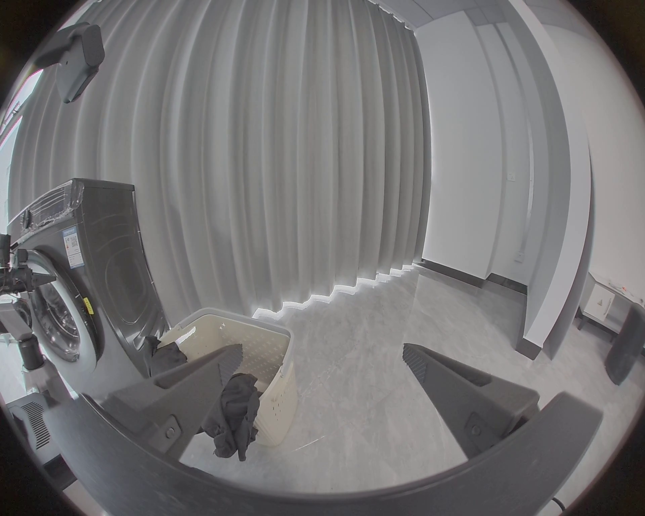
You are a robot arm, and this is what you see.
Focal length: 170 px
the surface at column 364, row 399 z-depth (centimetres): 54.0
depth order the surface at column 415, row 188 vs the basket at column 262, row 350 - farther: surface at column 415, row 188
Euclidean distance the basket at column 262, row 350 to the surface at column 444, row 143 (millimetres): 2146
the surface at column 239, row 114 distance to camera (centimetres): 65.6
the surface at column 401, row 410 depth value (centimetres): 47.5
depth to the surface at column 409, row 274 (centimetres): 162.3
